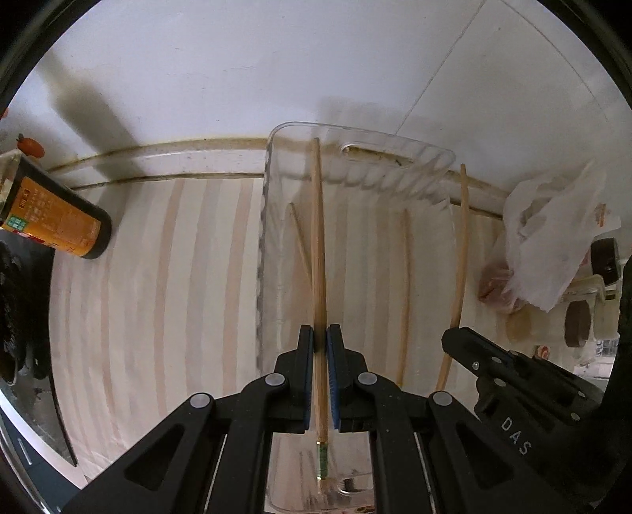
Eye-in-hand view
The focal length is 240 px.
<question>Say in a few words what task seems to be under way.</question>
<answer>Picking up or placing wooden sticks</answer>
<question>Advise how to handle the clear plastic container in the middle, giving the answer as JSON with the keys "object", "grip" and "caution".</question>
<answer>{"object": "clear plastic container", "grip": "hold it by the rim or opposite side walls", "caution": "keep it level so that nothing inside slides out, and don't squeeze the thin walls hard"}</answer>
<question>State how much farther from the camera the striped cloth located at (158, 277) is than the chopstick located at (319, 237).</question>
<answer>3 inches</answer>
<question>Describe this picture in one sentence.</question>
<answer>A black robotic gripper holds a thin wooden stick over a clear plastic tray on a striped surface, with more sticks nearby, an orange-labelled dark container on the left, and a plastic bag and jars on the right.</answer>
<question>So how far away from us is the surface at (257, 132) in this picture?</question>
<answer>8 inches</answer>
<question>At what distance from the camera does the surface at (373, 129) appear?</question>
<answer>7 inches</answer>
